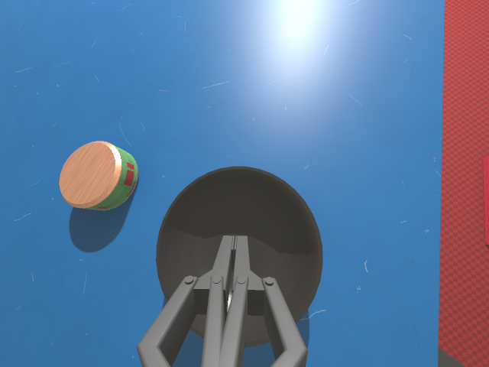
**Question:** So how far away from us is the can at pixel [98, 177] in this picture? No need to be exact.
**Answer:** Approximately 21 centimetres.

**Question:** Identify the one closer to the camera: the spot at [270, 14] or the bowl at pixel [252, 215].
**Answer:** The bowl at pixel [252, 215], by the look of it.

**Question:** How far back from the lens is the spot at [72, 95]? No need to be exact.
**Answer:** About 30 centimetres from the camera.

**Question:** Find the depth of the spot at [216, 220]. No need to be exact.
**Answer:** Roughly 20 centimetres from the viewpoint.

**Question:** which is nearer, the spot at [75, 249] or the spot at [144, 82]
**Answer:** The spot at [75, 249] is nearer the lens.

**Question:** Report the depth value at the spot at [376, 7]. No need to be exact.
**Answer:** About 24 centimetres from the camera.

